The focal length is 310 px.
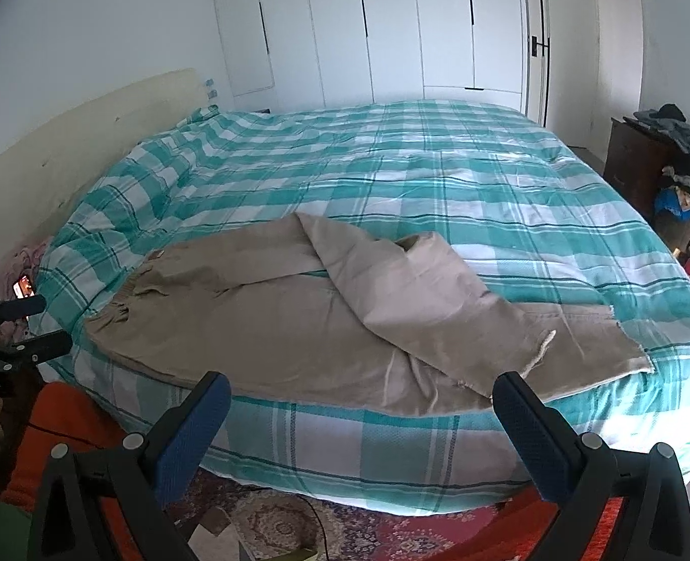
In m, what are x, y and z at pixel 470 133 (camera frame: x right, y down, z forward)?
(0.462, -0.550, 0.996)

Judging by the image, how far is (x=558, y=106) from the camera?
1.946 meters

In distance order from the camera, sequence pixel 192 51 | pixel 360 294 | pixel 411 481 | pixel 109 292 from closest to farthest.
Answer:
pixel 411 481
pixel 360 294
pixel 109 292
pixel 192 51

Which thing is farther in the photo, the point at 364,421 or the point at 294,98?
the point at 294,98

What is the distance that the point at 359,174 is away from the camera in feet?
2.627

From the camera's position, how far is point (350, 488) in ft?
1.015

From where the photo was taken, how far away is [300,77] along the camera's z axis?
2.039m

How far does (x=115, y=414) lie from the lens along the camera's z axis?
40.7 centimetres

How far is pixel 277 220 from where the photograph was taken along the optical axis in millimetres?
673

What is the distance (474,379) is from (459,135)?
3.175ft

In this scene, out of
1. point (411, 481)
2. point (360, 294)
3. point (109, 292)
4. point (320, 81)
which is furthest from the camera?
point (320, 81)

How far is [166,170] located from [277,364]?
0.917 metres

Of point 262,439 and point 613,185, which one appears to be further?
point 613,185

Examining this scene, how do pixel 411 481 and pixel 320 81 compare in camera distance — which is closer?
pixel 411 481

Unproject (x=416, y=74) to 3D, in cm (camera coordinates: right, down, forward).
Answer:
(51.3, -153.1, 188.7)

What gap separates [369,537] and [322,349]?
531 millimetres

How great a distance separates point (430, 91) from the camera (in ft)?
6.431

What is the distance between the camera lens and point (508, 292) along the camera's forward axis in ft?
1.377

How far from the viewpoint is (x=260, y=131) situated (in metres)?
1.375

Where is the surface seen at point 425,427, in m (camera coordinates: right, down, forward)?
(0.080, 0.149, 0.283)

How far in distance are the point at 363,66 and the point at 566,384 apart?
2.384 meters

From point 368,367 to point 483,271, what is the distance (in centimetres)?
26.3

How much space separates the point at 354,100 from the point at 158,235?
6.347 ft
